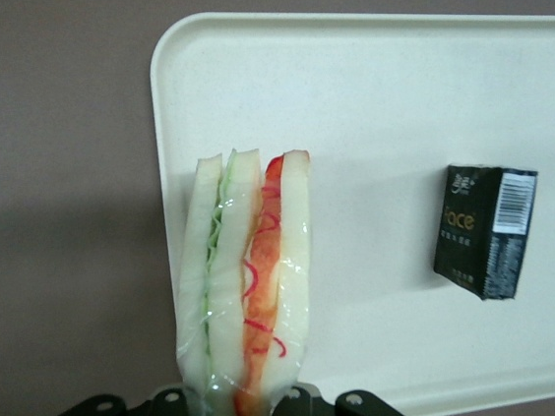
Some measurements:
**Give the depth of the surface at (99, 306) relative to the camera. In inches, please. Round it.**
9 in

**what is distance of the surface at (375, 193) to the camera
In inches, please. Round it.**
10 in

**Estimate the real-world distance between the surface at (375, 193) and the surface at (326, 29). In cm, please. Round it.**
11 cm

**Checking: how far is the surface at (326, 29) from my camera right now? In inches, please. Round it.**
9 in

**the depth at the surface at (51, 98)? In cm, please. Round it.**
22 cm

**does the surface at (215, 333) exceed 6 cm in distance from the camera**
Yes

